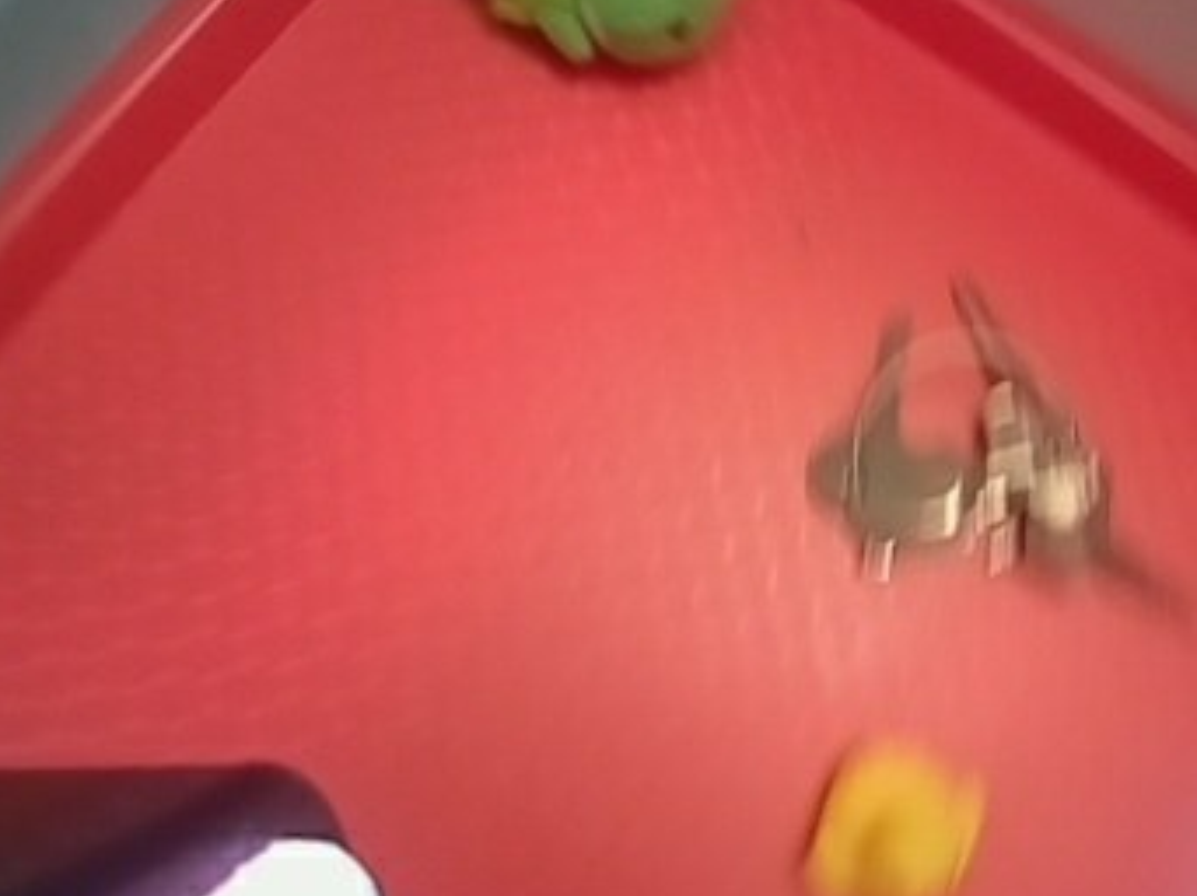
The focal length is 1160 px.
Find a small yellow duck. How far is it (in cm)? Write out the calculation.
Pixel: (901, 820)
Edge pixels: (824, 812), (967, 860)
Apparent span = sqrt((967 - 824)^2 + (860 - 812)^2) = 151 px
Physical span ≈ 3.1 cm
Distance = focal length * physical span / apparent span = 1160 * 3.1 / 151 = 23.8 cm
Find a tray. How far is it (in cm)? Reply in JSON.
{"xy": [351, 418], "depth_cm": 25.7}
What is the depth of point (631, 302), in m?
0.271
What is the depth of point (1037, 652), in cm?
26.4
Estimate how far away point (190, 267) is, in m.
0.261
